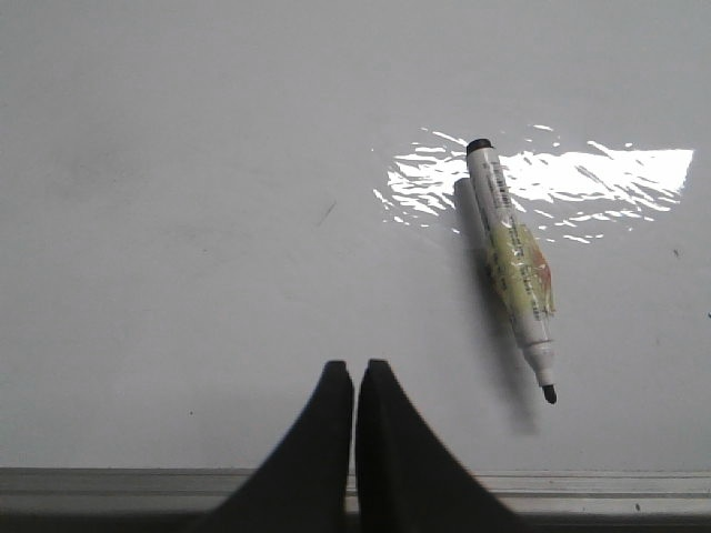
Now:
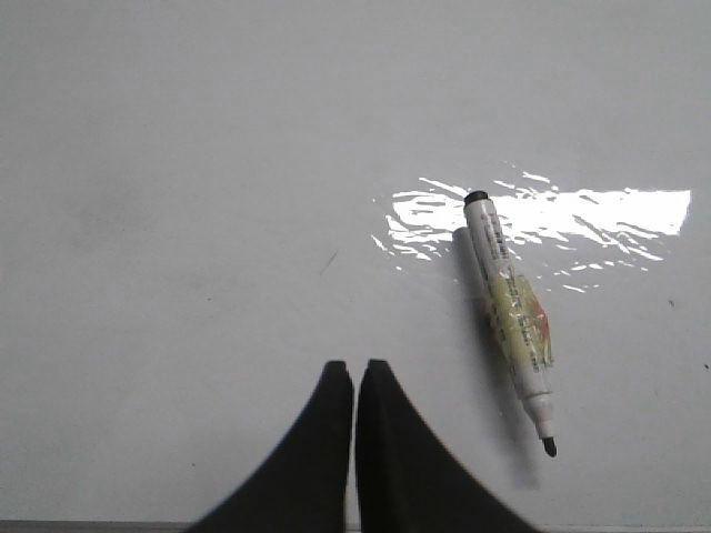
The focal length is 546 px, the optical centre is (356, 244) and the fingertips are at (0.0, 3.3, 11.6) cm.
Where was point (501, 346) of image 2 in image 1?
[501, 295]
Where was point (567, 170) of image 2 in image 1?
[570, 122]
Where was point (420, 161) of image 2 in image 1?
[421, 111]
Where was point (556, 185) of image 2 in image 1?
[559, 135]
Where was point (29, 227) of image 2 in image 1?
[20, 176]
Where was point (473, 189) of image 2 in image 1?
[476, 137]
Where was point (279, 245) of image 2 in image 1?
[275, 197]
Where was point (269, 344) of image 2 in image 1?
[267, 297]
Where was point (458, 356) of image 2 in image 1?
[458, 307]
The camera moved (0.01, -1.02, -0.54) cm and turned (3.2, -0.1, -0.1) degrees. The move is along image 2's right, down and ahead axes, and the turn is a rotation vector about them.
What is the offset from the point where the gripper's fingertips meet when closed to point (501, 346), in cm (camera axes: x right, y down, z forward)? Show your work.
Same point in image 1: (501, 295)
Lens distortion: small
Without the rotation = (501, 295) rotated by (-3.2, 0.1, 0.1) degrees = (503, 326)
Disparity in y = 326 - 346 = -20 px
Pixels from centre = 326 - 244 = 82 px
Depth = (focal length * move down - pixels from centre * move ahead) / disparity = (546 * (-1.02) - 82 * (-0.54)) / (-20) = (-556.92 - (-44.28)) / (-20) = -512.64 / (-20) = 25.6 cm
Right of the camera = (x - centre x) * depth / focal length = (501 - 356) * 25.6 / 546 = 6.8 cm
Down from the camera = (y - centre y) * depth / focal length = (346 - 244) * 25.6 / 546 = 4.8 cm
From the fingertips = (right, down, depth) - fingertips = (6.8, 4.8, 25.6) - (0.0, 3.3, 11.6) = (6.8, 1.5, 14.0) cm
Between the fingers? no
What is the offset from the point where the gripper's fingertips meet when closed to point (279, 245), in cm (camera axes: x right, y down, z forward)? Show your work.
Same point in image 1: (275, 197)
Lens distortion: small
Without the rotation = (275, 197) rotated by (-3.2, 0.1, 0.1) degrees = (276, 227)
Disparity in y = 227 - 245 = -18 px
Pixels from centre = 227 - 244 = -17 px
Depth = (focal length * move down - pixels from centre * move ahead) / disparity = (546 * (-1.02) - (-17) * (-0.54)) / (-18) = (-556.92 - 9.18) / (-18) = -566.1 / (-18) = 31.5 cm
Right of the camera = (x - centre x) * depth / focal length = (279 - 356) * 31.5 / 546 = -4.4 cm
Down from the camera = (y - centre y) * depth / focal length = (245 - 244) * 31.5 / 546 = 0.1 cm
From the fingertips = (right, down, depth) - fingertips = (-4.4, 0.1, 31.5) - (0.0, 3.3, 11.6) = (-4.4, -3.2, 19.9) cm
Between the fingers? no
